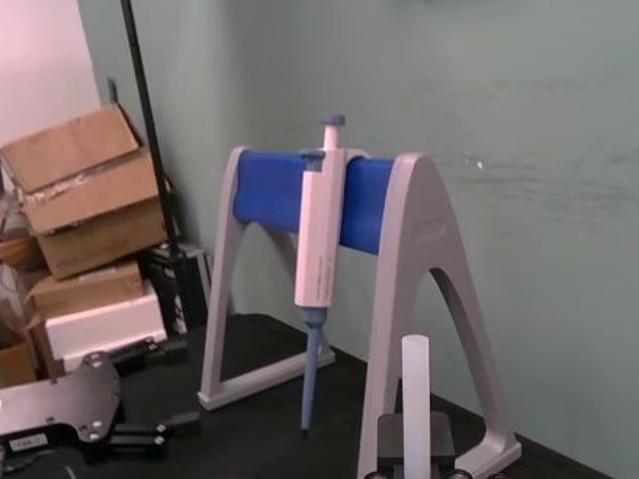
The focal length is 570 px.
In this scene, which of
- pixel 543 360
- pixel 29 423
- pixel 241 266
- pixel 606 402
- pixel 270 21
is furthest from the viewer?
pixel 241 266

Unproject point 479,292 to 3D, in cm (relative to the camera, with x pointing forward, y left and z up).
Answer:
(86.5, -24.8, -8.2)

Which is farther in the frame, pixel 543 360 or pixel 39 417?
pixel 543 360

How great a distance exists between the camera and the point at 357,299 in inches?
46.77

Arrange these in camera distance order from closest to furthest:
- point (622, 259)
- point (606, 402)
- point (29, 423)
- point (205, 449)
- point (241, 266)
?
point (29, 423), point (205, 449), point (622, 259), point (606, 402), point (241, 266)

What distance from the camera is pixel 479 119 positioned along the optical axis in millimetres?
784

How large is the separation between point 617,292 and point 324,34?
0.68 metres

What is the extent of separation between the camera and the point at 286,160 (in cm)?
52.6

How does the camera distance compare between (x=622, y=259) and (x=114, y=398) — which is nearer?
(x=114, y=398)

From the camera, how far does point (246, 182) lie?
0.59 metres

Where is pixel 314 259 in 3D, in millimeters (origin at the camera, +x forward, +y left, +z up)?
(430, 3, -14)

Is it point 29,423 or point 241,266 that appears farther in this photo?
point 241,266

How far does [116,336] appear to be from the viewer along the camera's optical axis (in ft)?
5.61

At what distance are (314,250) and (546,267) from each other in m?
0.44

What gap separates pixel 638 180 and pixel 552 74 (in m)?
0.17

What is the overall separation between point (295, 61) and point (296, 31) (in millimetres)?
59

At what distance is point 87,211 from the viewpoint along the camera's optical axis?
1725mm

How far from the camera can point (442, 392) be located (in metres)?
1.00

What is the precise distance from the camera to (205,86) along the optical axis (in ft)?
5.00

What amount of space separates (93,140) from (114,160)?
0.08 m

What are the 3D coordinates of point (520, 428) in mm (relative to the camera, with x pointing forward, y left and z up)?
(869, -313, -296)

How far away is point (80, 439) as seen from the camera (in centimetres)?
39.6

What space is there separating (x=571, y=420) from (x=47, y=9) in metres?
2.37
